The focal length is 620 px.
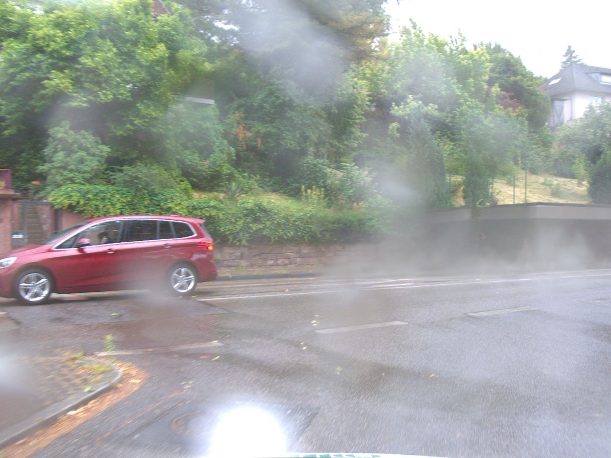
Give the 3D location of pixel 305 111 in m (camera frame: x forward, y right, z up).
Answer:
(27.85, 0.00, 5.05)

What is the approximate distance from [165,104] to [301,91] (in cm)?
700

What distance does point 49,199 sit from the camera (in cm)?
1976

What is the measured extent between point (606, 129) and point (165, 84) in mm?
29757

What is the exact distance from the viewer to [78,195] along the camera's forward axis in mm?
18519

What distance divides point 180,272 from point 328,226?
36.7 feet

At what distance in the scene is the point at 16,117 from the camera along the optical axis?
20814 mm

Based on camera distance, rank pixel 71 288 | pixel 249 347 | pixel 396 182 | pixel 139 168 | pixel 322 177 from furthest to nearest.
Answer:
pixel 396 182 → pixel 322 177 → pixel 139 168 → pixel 71 288 → pixel 249 347

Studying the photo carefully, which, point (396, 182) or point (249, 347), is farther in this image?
point (396, 182)

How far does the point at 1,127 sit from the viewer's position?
22486mm

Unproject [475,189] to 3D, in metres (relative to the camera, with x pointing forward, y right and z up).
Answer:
(28.47, 7.84, 1.73)

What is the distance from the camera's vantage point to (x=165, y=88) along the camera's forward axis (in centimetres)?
2124

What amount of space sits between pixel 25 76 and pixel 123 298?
11383 mm

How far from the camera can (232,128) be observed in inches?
1027

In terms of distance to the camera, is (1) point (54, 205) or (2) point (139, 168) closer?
(1) point (54, 205)

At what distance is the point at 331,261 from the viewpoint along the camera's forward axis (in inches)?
932

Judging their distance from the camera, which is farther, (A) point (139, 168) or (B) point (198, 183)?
(B) point (198, 183)

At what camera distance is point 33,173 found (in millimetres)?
22574

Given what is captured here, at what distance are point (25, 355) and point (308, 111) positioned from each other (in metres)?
22.6

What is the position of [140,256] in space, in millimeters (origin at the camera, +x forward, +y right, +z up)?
(11963, -3201, -504)

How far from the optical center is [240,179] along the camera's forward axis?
85.9 ft

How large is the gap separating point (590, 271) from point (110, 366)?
15950 mm

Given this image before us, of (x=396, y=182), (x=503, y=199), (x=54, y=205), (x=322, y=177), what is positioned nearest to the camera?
(x=54, y=205)
